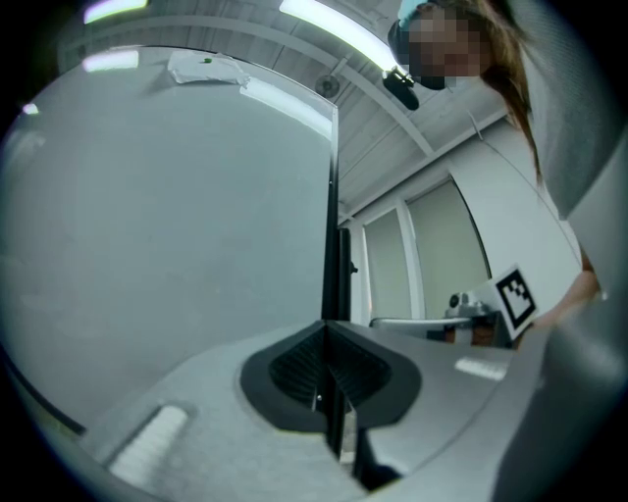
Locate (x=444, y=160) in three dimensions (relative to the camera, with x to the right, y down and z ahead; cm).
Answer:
(150.6, -105.7, 127.3)

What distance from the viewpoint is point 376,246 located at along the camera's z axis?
6.939 ft

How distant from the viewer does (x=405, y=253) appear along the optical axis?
62.86 inches

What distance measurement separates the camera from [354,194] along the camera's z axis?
2.301m

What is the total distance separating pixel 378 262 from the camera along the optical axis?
2019 mm

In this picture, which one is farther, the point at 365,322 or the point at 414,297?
the point at 365,322

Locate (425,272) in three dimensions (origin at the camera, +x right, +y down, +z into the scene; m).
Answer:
(1.200, 0.263, 1.437)

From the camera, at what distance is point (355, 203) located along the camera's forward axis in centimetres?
235.2

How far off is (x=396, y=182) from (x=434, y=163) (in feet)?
1.791

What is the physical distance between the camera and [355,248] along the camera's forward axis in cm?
237.0

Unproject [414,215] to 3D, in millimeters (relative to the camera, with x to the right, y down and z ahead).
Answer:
(1250, -438, 1700)

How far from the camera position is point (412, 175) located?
1.647 meters

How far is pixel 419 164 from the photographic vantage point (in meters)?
1.429

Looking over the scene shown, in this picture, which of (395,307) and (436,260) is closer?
(436,260)

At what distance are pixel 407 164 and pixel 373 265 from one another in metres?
1.468

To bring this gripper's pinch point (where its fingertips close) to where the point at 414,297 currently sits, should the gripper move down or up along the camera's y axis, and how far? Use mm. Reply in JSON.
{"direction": "down", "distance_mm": 471}

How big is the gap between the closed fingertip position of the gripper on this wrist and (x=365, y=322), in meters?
2.053

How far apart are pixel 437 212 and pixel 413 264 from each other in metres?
0.694

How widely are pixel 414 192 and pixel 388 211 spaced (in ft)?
1.510

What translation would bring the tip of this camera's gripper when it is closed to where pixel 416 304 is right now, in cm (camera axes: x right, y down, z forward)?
(102.6, 53.6, 122.6)

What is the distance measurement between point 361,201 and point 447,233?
1.318 m

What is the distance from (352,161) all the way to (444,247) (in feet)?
4.962

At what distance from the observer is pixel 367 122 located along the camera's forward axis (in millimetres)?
1230
